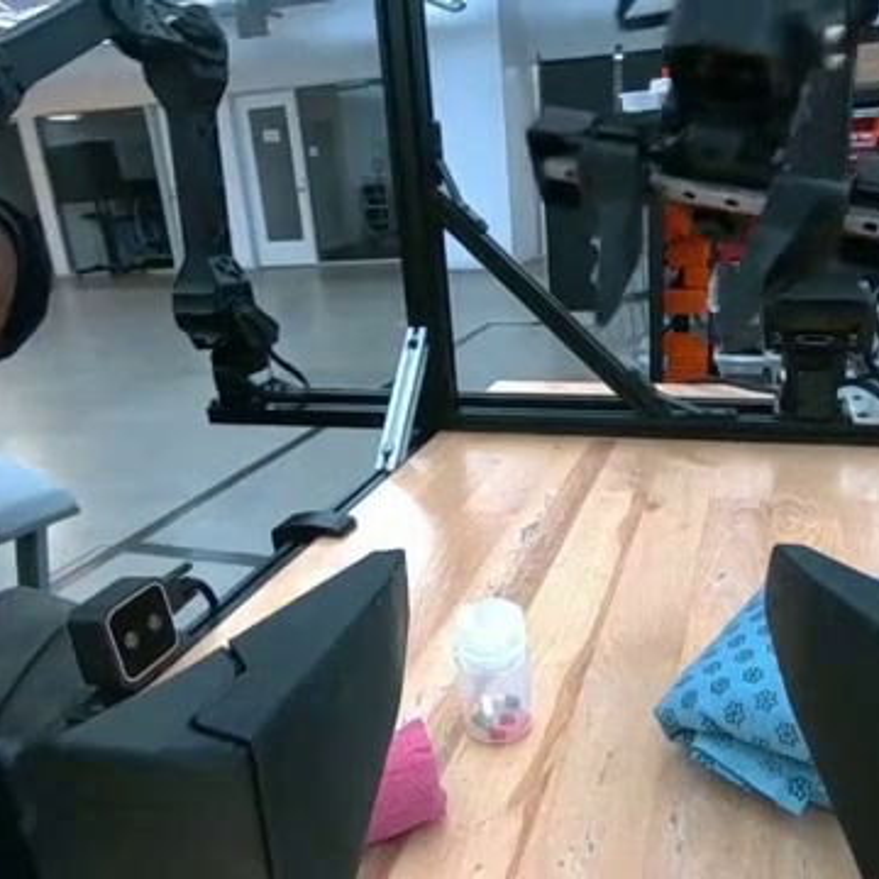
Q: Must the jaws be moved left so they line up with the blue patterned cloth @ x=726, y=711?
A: no
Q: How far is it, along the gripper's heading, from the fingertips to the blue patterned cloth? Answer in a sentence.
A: Only counting the approach direction, the blue patterned cloth is forward of the fingertip plane by 16.6 centimeters.
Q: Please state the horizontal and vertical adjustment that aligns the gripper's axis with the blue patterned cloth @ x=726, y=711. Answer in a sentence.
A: Aligning the claw with the blue patterned cloth @ x=726, y=711 in gripper coordinates takes 7.8 centimeters right and 16.0 centimeters down.
